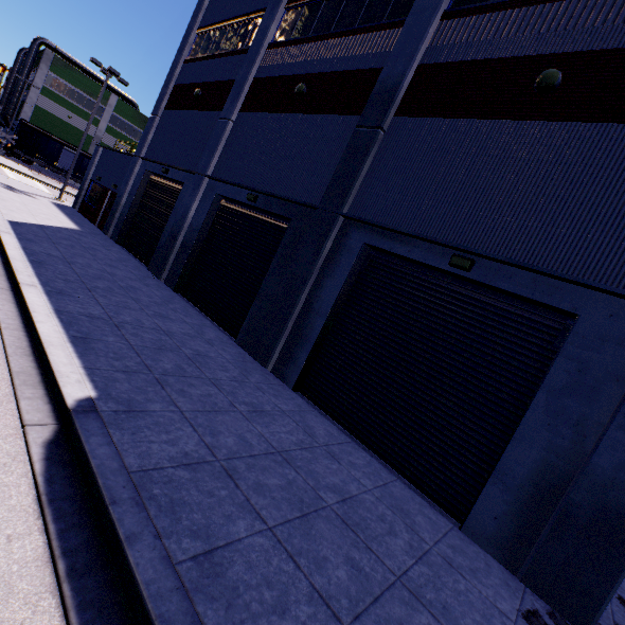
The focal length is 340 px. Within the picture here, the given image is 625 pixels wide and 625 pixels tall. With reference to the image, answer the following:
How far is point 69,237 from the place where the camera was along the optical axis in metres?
14.8

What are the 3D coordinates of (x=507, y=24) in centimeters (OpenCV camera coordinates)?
(457, -669, 788)

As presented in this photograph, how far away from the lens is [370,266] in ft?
29.9

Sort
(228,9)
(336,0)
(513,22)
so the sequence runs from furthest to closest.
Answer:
(228,9)
(336,0)
(513,22)

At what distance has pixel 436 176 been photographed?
26.6 feet

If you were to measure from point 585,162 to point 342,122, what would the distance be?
669 centimetres

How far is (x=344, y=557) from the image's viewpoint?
412cm

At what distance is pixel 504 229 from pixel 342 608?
22.7 ft

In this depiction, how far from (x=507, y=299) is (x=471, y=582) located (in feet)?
16.5

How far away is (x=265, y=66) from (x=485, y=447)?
15653 mm

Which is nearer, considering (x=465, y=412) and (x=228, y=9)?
(x=465, y=412)

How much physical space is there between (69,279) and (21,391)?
19.4 ft

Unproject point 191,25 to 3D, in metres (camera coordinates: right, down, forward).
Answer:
(-6.73, -15.98, 19.37)

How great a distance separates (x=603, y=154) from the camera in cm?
614

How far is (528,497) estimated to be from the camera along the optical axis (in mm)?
5664

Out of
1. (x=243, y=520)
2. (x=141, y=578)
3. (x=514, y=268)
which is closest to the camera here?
(x=141, y=578)

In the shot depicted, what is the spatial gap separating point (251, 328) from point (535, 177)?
329 inches

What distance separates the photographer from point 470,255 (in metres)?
7.19

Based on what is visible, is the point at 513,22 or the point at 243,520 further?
the point at 513,22

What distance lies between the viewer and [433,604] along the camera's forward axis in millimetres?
4033

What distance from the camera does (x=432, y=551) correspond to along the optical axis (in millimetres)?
5050

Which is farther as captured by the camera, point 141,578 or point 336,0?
point 336,0

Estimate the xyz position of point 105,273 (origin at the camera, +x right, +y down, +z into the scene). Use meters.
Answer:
(-7.08, -1.32, 11.84)
